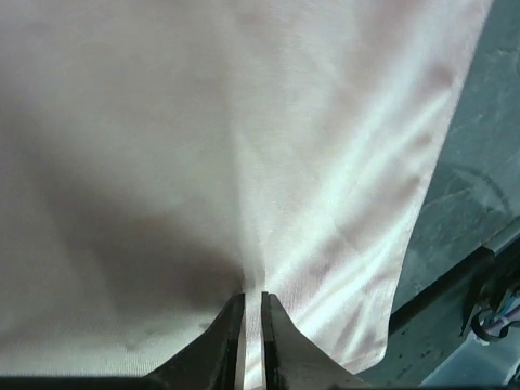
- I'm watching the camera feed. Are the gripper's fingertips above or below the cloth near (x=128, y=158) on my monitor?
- below
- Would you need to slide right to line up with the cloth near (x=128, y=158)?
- no
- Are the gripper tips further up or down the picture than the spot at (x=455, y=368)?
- up
